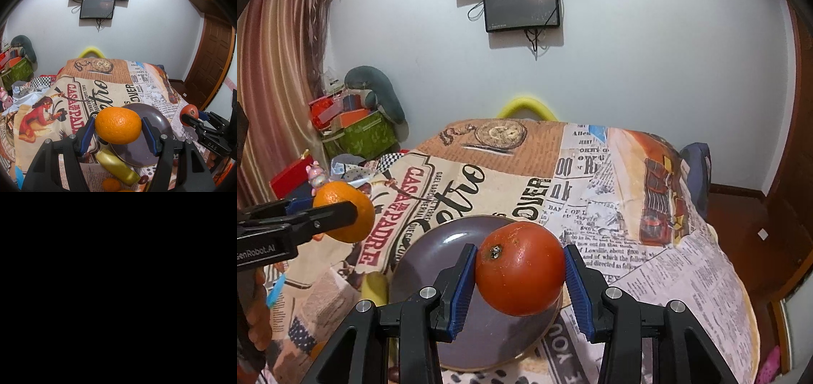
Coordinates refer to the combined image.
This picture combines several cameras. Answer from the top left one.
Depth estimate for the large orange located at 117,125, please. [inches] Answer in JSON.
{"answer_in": 3.8}
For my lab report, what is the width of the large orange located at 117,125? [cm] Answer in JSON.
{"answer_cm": 5.8}
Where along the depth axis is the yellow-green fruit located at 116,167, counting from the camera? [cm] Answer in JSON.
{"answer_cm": 14.0}
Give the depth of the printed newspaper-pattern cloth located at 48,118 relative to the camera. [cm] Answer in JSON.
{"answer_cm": 19.6}
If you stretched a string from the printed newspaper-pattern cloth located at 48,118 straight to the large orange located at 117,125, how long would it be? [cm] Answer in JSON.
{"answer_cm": 22.2}
